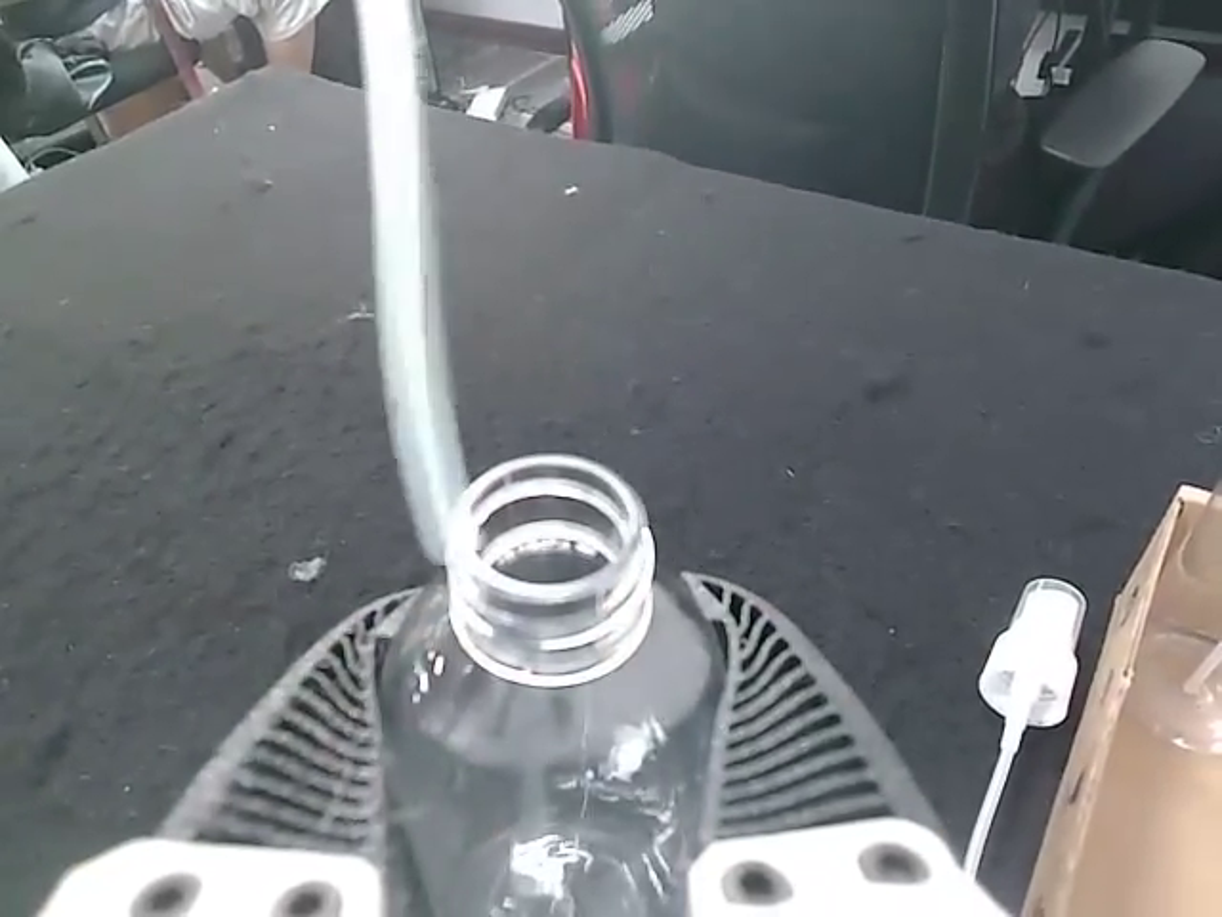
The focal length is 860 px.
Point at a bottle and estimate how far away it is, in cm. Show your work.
Position in the image: (554, 679)
Edge pixels: (379, 686), (724, 686)
Apparent size = 724 - 379 = 345 px
Physical size ~ 4.2 cm
Depth = focal length * physical size / apparent size = 860 * 4.2 / 345 = 10.5 cm
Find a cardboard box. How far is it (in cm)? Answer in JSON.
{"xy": [1135, 826], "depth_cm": 23.2}
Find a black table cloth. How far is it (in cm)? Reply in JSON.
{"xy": [881, 419], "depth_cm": 33.1}
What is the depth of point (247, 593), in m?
0.30
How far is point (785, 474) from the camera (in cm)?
31.2
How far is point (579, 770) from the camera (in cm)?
10.0
